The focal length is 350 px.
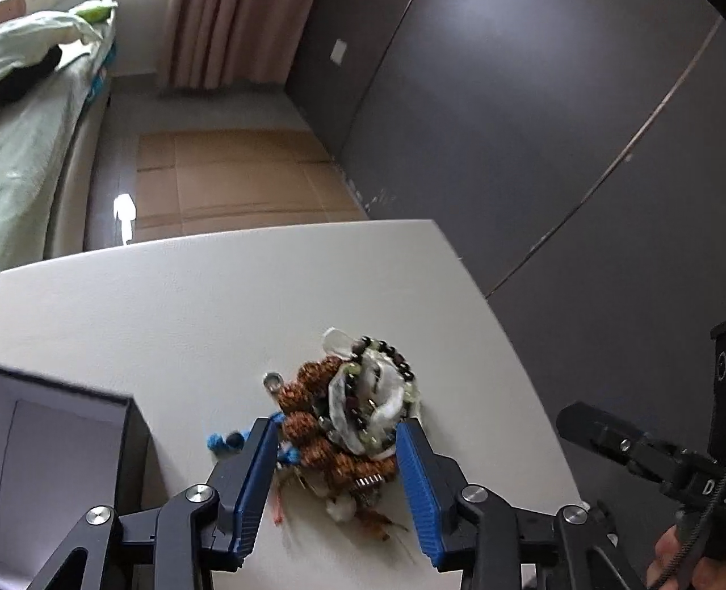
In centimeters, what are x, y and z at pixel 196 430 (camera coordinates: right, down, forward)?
(-9.8, 7.8, 17.8)

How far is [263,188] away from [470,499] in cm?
105.4

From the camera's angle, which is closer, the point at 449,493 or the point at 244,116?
the point at 449,493

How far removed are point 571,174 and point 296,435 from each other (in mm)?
635

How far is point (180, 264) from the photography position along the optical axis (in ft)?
0.786

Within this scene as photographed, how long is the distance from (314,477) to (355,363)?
0.243 feet

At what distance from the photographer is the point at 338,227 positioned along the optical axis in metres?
0.327

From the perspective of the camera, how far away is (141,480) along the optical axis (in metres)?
0.143

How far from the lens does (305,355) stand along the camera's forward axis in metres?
0.238

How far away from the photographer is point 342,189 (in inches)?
44.55

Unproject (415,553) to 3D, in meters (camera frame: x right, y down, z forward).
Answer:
(0.038, 0.164, 0.179)

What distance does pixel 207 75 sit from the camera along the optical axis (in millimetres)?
1152

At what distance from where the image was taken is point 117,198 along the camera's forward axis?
78.4cm

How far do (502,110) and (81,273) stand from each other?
0.765m

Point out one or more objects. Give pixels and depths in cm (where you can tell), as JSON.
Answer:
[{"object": "white table", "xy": [218, 311], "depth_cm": 23.1}, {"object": "grey wall", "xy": [531, 112], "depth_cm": 57.6}, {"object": "open black jewelry box", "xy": [42, 470]}]

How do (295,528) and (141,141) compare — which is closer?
(295,528)

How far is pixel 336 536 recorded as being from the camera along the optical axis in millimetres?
171

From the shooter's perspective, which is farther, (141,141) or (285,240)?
(141,141)
